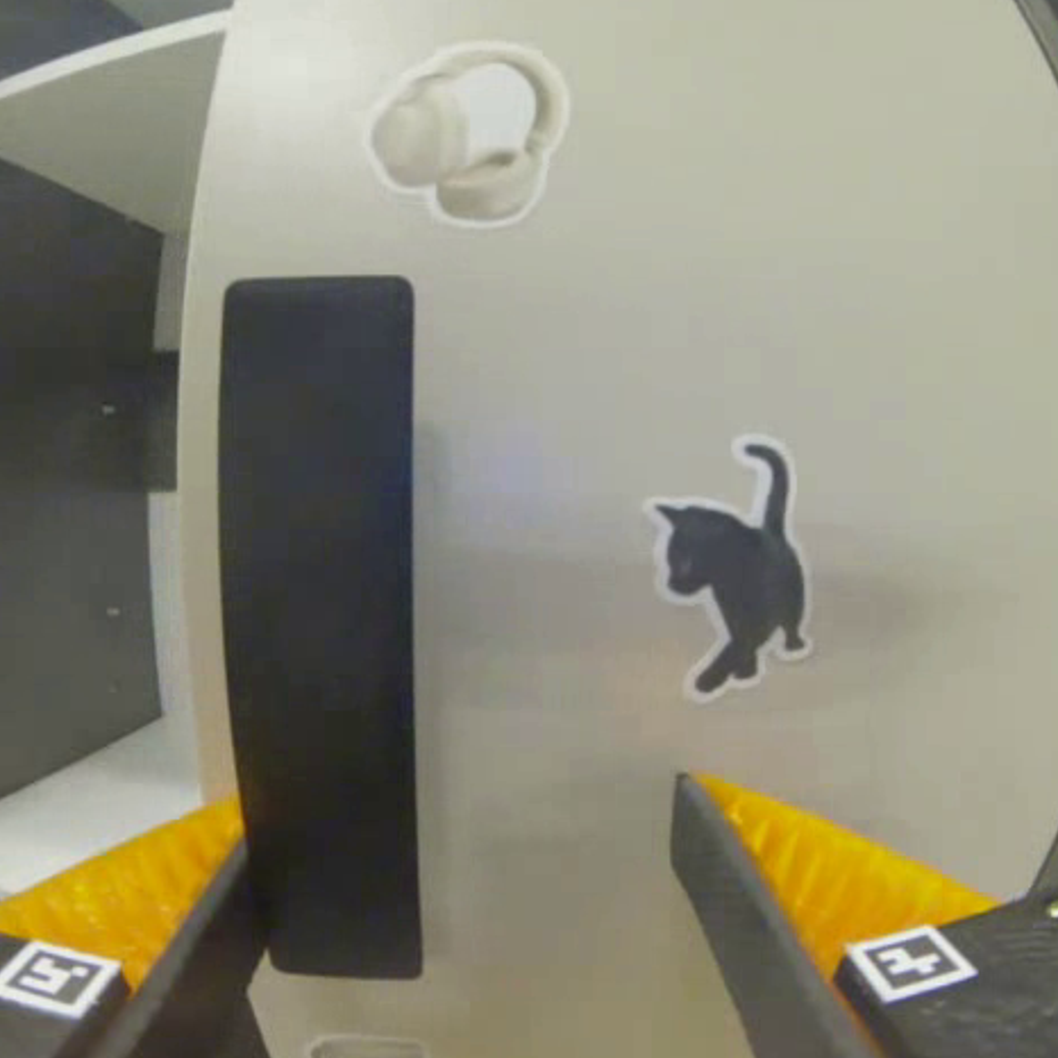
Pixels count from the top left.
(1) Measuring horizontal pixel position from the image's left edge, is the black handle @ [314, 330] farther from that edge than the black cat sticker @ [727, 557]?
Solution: no
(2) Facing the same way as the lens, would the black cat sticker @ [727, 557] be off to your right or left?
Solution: right
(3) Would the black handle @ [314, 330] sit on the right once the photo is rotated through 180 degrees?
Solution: yes
